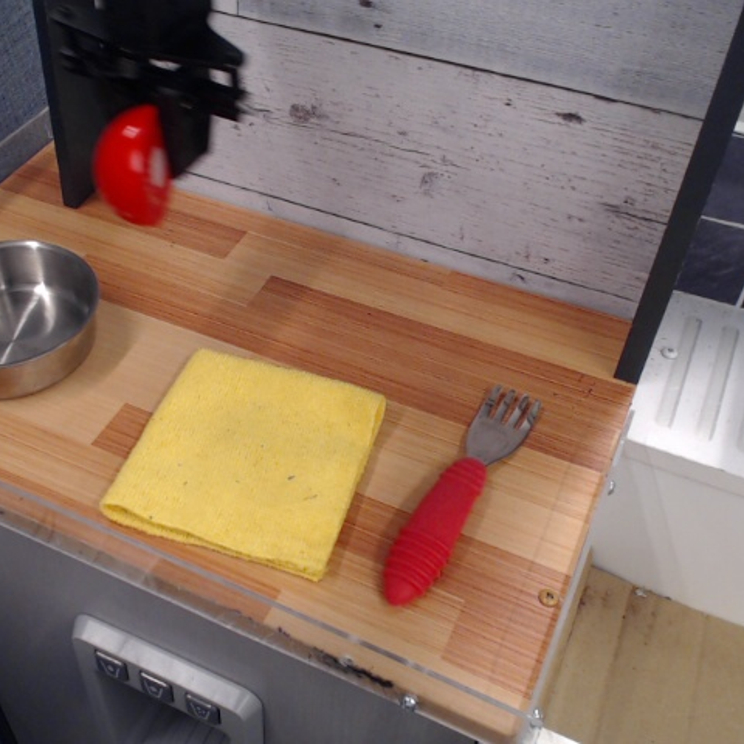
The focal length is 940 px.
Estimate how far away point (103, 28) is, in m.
0.42
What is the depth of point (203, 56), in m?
0.40
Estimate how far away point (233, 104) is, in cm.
41.1
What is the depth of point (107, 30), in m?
0.41
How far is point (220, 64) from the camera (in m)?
0.40
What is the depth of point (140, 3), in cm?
39.1
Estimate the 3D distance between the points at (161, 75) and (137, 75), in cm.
1.2
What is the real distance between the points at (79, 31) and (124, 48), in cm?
3.0
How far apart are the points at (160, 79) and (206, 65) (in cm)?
3.4
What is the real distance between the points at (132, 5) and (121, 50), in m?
0.02
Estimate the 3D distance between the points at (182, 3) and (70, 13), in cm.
6.0
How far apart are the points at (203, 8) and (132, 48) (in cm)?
4.1
